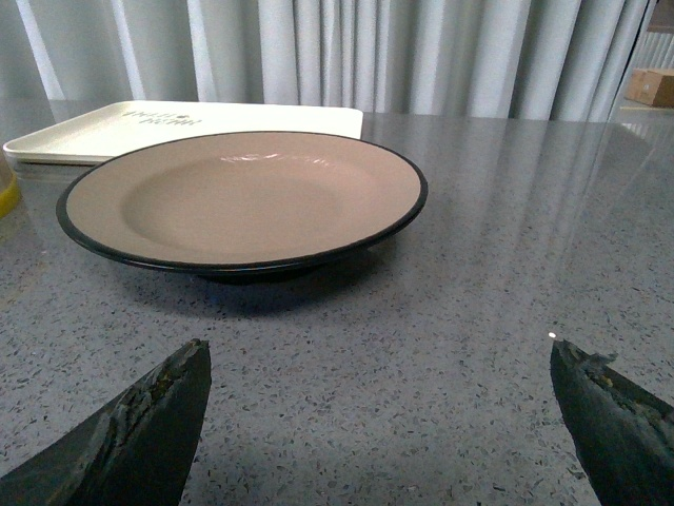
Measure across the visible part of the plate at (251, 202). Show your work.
True size ≈ 20.0 cm
Edges: (57, 211), (425, 196)
Size in pixels = √((425 - 57)² + (211 - 196)²) = 368 px
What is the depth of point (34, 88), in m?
0.752
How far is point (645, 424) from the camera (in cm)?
7.3
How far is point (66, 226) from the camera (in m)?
0.205
